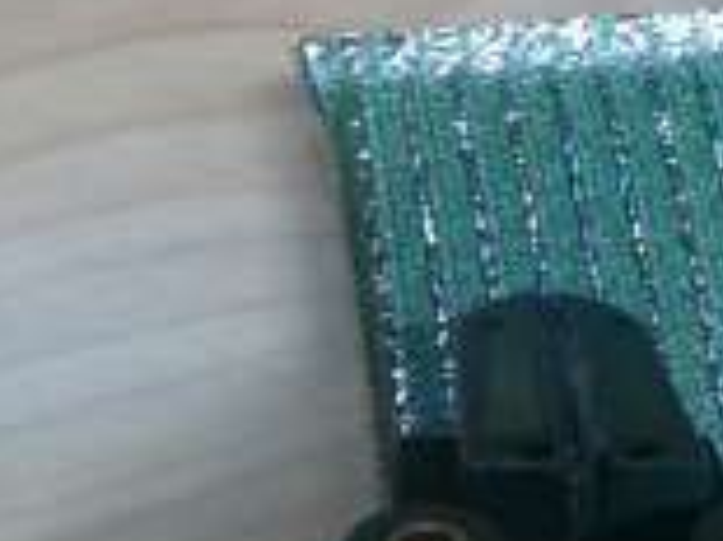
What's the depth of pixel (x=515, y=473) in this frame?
7.8 centimeters

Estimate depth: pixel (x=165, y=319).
13.2 centimeters

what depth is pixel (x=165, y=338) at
13.1 centimeters

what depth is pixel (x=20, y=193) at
13.9 centimeters

